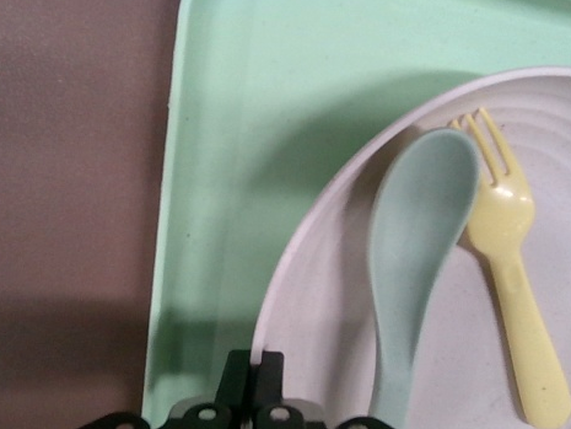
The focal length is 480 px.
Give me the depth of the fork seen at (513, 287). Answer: 19.2 centimeters
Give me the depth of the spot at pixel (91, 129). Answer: 15.6 centimeters
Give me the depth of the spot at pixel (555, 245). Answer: 20.3 centimeters
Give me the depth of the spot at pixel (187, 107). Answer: 15.6 centimeters
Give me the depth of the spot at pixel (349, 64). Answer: 16.6 centimeters
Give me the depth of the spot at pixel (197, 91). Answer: 15.6 centimeters
